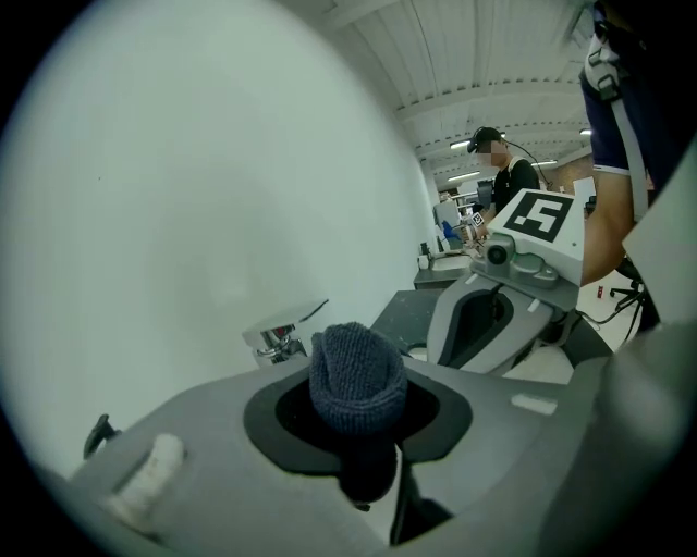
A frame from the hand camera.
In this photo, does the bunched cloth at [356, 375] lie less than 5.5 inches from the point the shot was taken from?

yes

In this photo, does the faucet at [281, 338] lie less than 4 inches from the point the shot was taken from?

no

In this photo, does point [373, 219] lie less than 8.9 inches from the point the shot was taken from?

no

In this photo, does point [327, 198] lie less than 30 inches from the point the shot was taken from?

yes

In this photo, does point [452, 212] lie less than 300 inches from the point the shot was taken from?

yes

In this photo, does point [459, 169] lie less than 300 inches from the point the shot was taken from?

yes

